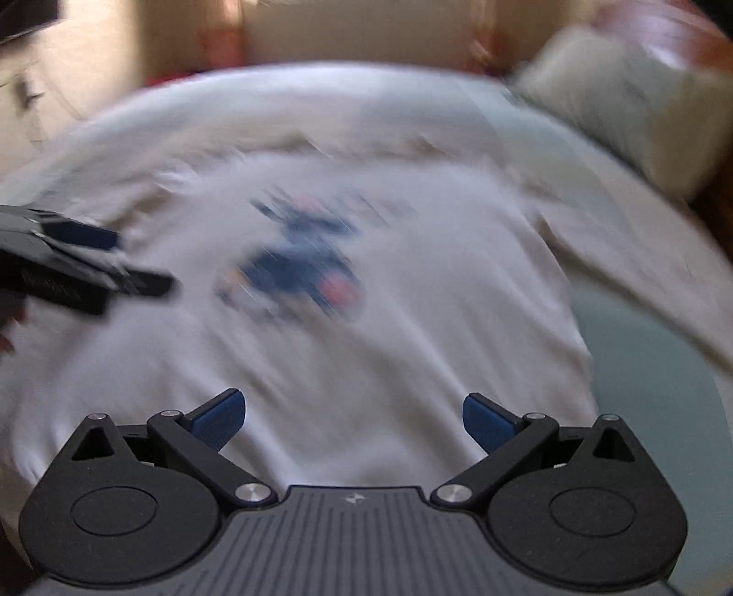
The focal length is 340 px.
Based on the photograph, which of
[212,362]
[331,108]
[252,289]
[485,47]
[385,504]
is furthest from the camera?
[485,47]

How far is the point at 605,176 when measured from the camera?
1.431ft

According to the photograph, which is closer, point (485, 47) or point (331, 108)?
point (331, 108)

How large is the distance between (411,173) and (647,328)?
29.6 centimetres

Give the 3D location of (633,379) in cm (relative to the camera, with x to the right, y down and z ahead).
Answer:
(20.4, 4.8, 18.7)

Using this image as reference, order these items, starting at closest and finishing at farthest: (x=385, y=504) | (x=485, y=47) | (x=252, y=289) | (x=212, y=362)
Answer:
1. (x=385, y=504)
2. (x=212, y=362)
3. (x=252, y=289)
4. (x=485, y=47)

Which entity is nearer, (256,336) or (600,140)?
(256,336)

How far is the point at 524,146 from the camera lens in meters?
0.471

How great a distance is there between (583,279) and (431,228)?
0.485 feet

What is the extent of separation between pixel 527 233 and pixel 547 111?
0.757 meters

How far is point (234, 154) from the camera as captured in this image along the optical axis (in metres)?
0.413

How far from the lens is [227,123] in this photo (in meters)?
0.516

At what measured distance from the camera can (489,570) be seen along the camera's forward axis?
0.039 m

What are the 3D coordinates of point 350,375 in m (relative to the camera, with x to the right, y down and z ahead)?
(-0.004, 0.034, 0.194)

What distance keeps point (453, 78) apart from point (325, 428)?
1.215 m

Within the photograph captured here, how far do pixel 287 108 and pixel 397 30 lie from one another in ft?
6.557

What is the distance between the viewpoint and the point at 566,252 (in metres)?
0.272

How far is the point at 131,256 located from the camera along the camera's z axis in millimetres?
267

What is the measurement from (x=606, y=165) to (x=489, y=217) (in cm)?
43.1

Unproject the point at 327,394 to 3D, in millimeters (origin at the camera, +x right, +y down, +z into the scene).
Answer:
(-16, 44, 185)

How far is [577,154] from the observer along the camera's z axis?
490 millimetres

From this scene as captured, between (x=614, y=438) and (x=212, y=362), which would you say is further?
(x=212, y=362)

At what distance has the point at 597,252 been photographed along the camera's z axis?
274 mm
